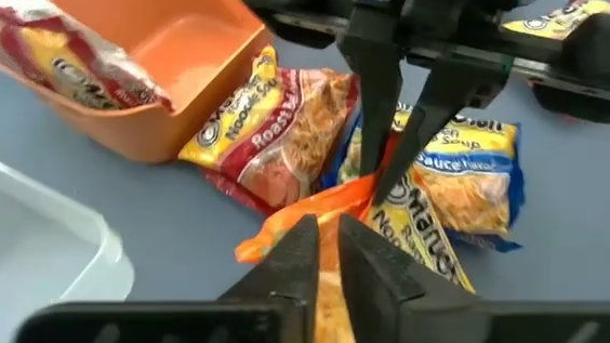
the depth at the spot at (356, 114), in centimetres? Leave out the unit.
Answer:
27.5
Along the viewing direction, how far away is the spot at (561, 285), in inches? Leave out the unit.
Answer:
9.4
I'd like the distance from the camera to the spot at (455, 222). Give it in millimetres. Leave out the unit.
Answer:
232
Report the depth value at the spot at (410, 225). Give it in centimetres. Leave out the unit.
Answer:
18.3
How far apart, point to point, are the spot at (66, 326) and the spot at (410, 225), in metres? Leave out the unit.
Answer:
0.168
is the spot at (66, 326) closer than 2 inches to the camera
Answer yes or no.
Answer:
yes
